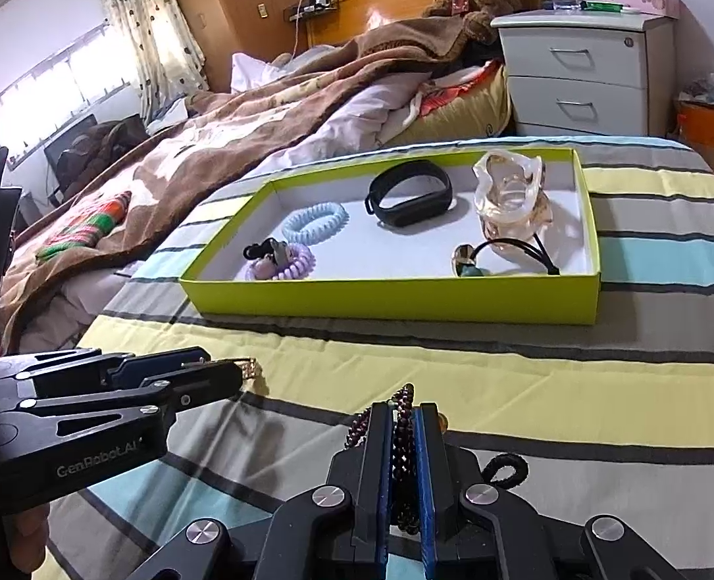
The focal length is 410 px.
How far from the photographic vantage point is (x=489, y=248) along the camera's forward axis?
0.247 m

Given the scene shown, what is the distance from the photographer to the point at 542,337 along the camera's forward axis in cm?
18.6

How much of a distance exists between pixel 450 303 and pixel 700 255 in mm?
166

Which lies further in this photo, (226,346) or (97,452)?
(226,346)

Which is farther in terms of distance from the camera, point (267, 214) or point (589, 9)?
point (589, 9)

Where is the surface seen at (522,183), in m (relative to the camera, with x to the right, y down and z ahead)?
(0.106, -0.071, 0.242)

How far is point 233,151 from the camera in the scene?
829mm

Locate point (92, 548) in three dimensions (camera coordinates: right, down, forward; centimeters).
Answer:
(-16.3, 14.7, 16.5)

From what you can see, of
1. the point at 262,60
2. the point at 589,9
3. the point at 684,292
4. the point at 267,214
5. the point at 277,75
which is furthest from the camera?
the point at 262,60

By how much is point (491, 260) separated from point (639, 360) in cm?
11.0

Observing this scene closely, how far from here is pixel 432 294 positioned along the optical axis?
0.663ft

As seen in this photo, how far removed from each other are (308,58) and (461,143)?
166.8 cm

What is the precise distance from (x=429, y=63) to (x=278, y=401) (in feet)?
3.317

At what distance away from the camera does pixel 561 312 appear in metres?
0.181

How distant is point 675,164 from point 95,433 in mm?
424

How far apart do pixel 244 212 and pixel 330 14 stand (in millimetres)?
2001

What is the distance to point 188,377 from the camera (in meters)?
0.173

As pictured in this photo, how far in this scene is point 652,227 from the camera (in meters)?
0.216

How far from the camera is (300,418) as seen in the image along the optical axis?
0.650 feet

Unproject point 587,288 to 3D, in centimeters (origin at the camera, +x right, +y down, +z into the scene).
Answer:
(10.6, -0.2, 16.5)

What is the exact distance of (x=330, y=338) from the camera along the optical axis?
235mm

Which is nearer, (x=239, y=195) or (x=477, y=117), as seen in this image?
(x=239, y=195)

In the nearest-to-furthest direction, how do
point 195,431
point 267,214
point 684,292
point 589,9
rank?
point 684,292 → point 195,431 → point 267,214 → point 589,9
